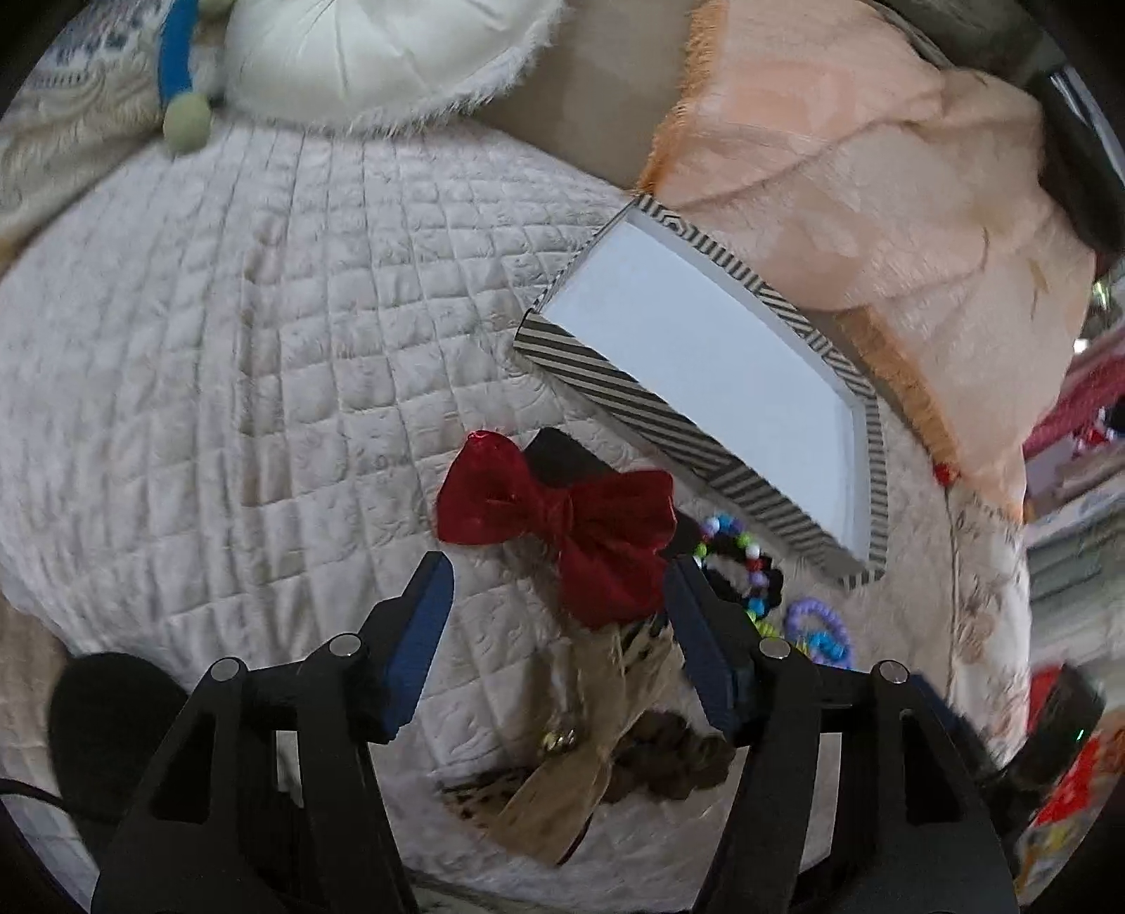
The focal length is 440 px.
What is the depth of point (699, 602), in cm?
8.9
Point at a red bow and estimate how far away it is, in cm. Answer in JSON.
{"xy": [607, 525], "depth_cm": 16.8}
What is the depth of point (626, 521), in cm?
16.4
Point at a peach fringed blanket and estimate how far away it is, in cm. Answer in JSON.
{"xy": [877, 182], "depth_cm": 29.8}
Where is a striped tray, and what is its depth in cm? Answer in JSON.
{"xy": [541, 337], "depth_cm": 23.5}
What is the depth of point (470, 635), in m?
0.18
